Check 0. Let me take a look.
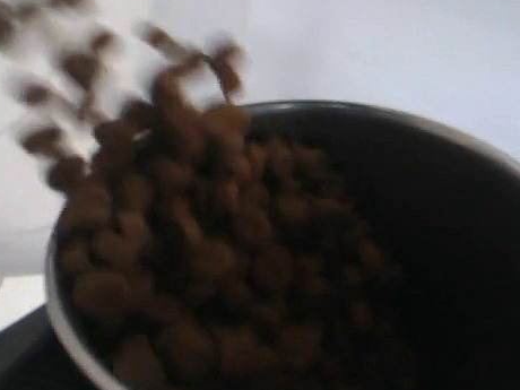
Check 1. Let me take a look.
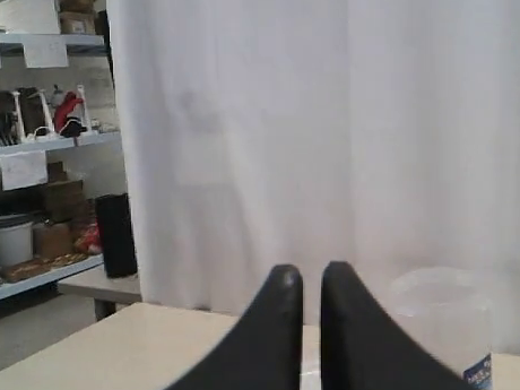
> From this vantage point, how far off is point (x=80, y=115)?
157.8 inches
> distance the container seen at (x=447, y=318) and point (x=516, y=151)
11.3 inches
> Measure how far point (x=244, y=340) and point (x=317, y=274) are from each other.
29.7 inches
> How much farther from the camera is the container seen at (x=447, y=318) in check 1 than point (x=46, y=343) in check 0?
13.7 inches
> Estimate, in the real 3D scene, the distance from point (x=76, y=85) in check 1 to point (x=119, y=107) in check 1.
130.1 inches
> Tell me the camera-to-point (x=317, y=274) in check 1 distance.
32.6 inches
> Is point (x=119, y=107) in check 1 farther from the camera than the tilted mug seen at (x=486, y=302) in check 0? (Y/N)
Y
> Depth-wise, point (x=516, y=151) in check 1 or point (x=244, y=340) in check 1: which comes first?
point (x=244, y=340) in check 1
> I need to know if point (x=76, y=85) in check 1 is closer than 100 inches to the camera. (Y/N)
N
